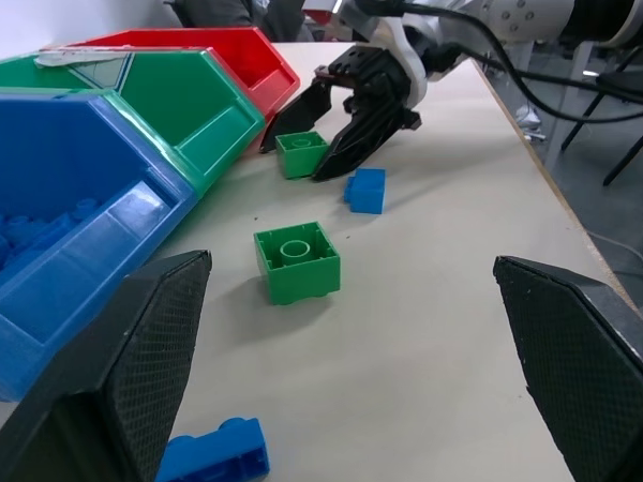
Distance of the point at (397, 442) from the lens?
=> 13.4 cm.
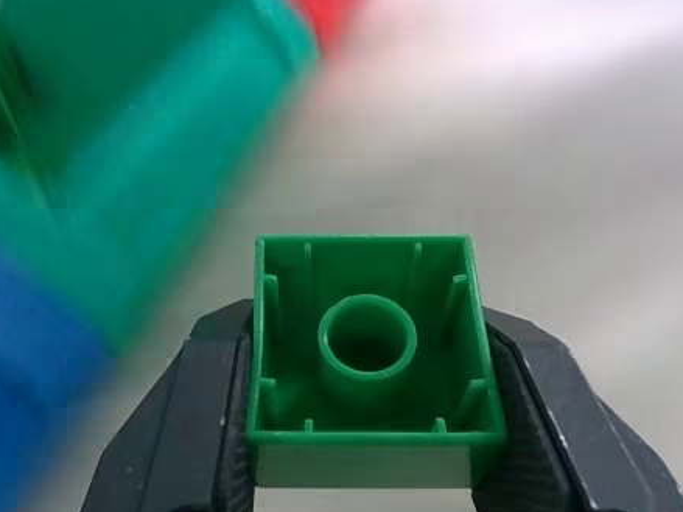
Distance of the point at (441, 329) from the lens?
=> 8.7 cm.
